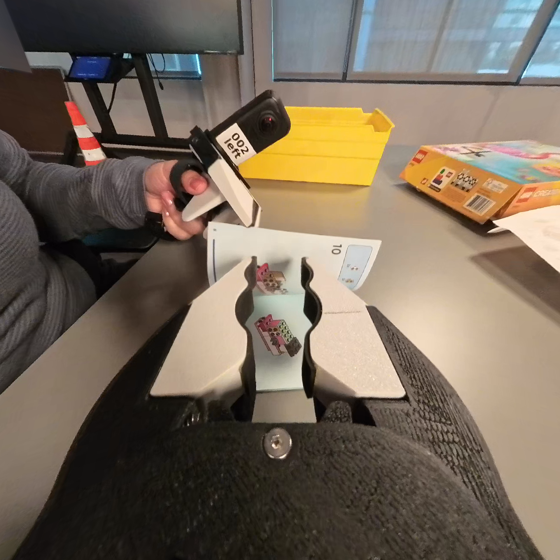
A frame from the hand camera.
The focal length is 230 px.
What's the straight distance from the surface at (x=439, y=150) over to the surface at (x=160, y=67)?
3.13 m
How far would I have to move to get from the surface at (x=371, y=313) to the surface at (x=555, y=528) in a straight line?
0.15 m
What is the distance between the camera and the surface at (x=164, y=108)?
2.63 m
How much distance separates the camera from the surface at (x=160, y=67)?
2.37 m
